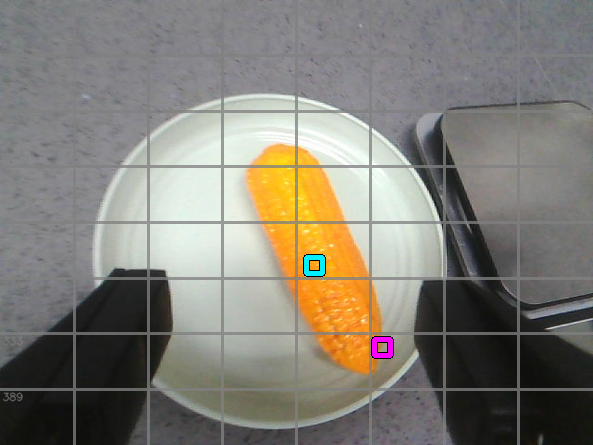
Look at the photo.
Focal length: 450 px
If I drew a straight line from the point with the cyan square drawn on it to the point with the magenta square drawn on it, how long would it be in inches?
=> Roughly 2.5 inches.
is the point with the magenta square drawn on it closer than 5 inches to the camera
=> No.
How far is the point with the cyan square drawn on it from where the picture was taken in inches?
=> Roughly 9.5 inches.
